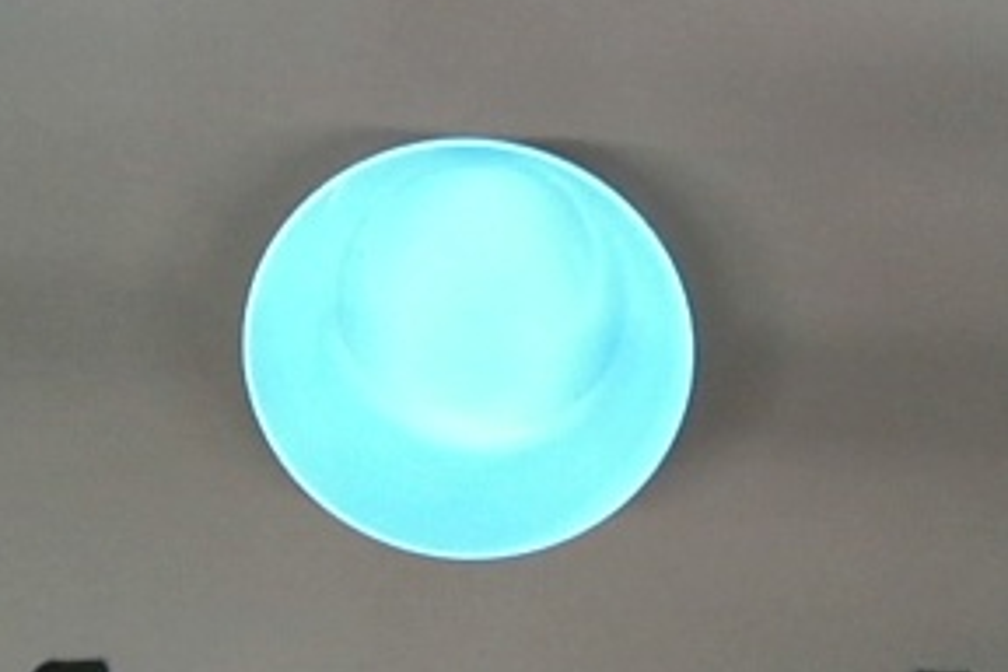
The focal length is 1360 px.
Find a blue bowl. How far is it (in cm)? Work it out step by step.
Position in the image: (470, 348)
Edges: (243, 350), (694, 350)
Apparent size = 694 - 243 = 451 px
True size ≈ 12.2 cm
Depth = focal length * true size / apparent size = 1360 * 12.2 / 451 = 36.8 cm
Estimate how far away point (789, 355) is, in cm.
40.6
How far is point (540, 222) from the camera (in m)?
0.39
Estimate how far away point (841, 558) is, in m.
0.42
